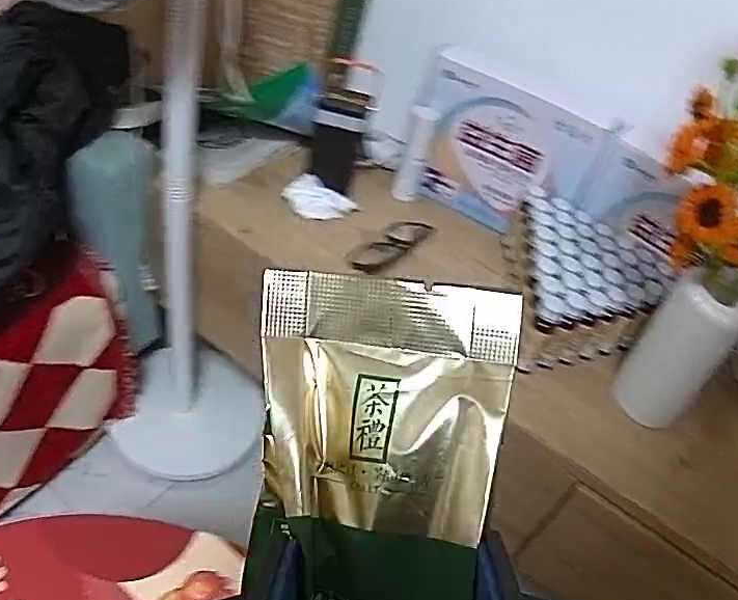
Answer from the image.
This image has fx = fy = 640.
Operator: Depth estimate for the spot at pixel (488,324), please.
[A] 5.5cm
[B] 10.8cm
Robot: B
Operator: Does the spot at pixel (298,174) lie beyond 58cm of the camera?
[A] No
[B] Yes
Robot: B
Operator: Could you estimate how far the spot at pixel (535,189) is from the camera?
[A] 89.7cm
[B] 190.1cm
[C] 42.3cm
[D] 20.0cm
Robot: A
